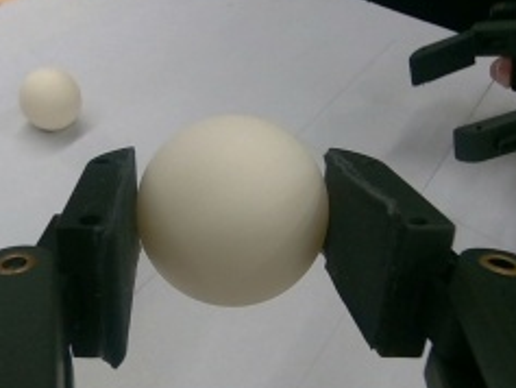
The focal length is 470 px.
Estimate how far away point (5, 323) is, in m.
0.064
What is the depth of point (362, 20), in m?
0.467
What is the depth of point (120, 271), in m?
0.088
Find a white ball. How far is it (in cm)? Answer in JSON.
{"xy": [51, 94], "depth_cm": 29.6}
